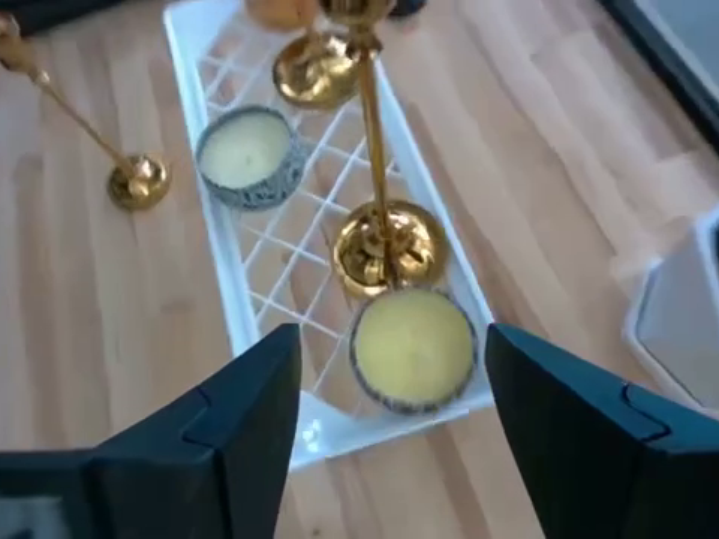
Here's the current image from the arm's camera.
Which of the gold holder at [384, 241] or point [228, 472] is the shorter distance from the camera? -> Looks like point [228, 472].
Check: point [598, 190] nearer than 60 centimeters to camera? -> yep
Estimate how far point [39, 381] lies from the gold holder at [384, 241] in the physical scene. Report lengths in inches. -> Straight line: 14.6 inches.
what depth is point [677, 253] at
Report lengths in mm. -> The camera is 301 millimeters from point [677, 253].
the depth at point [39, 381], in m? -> Close to 0.439 meters.
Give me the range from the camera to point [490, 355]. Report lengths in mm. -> Close to 106 millimeters.
